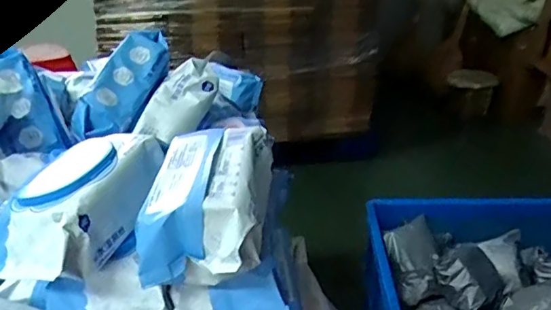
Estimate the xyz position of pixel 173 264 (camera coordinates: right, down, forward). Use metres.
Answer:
(-0.086, 0.092, 0.439)

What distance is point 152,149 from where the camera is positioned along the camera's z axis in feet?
1.762

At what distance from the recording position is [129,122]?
650mm

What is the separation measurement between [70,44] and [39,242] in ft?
6.699

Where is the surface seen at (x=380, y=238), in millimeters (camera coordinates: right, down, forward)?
(227, 182, 1128)

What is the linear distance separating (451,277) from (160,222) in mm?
782

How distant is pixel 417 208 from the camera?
130.3 cm

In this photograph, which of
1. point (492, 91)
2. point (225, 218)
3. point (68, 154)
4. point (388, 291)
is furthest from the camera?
point (492, 91)

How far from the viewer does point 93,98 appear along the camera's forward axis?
2.093ft

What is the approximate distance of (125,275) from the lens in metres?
0.481

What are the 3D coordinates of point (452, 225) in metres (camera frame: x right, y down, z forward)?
(0.473, 0.187, 1.388)

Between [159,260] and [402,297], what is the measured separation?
0.818 metres

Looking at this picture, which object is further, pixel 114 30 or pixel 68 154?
pixel 114 30

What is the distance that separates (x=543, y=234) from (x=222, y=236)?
1134mm

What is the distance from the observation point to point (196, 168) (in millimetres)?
486

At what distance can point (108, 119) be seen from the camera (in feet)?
2.087

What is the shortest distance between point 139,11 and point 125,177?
1.446 meters

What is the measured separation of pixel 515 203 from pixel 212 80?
87.7cm

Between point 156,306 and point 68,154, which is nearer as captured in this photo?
point 156,306

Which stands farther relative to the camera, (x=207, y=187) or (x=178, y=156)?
(x=178, y=156)

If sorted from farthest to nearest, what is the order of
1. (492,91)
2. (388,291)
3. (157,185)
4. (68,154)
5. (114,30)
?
(492,91) → (114,30) → (388,291) → (68,154) → (157,185)

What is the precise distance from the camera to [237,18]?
1.828 m

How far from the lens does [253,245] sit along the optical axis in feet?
1.454
